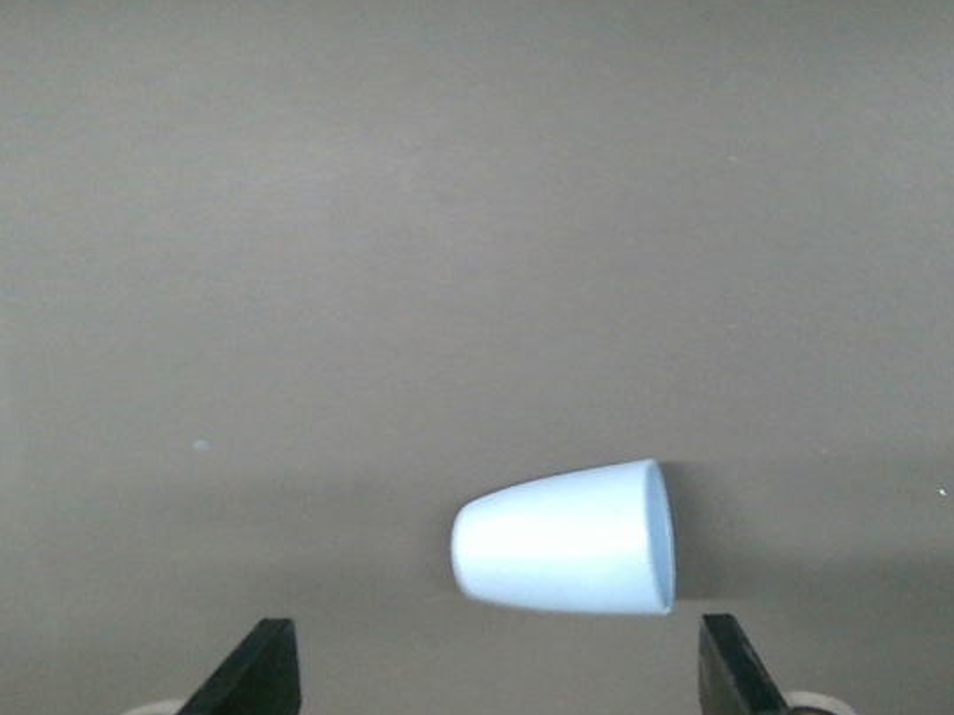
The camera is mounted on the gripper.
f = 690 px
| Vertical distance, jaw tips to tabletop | 23.6 cm |
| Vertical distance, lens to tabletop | 38.6 cm |
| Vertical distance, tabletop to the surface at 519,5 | 0.0 cm |
